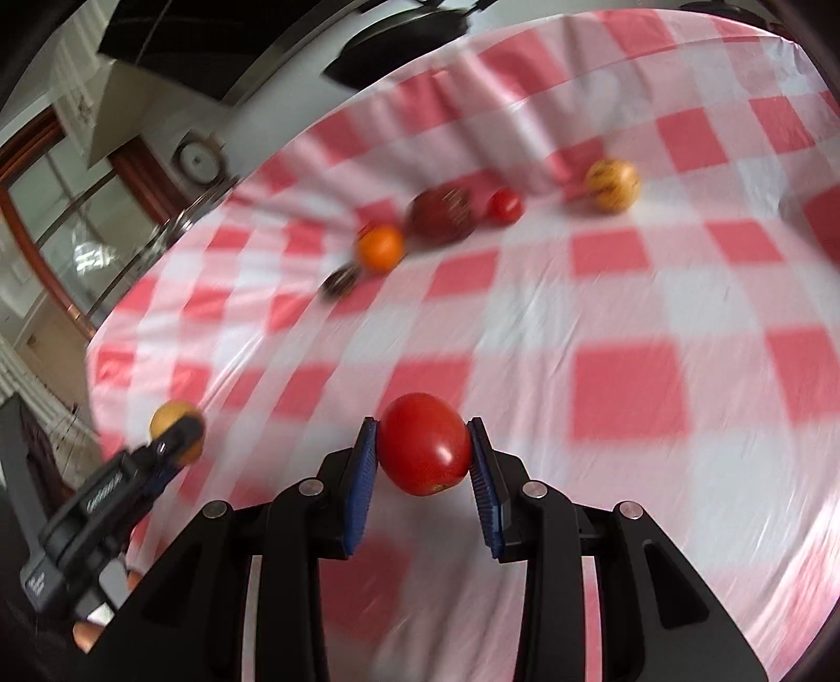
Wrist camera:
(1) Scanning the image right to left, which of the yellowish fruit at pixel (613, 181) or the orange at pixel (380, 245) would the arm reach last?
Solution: the orange
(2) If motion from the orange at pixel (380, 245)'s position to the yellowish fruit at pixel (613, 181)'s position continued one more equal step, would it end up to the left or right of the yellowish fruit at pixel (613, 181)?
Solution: right
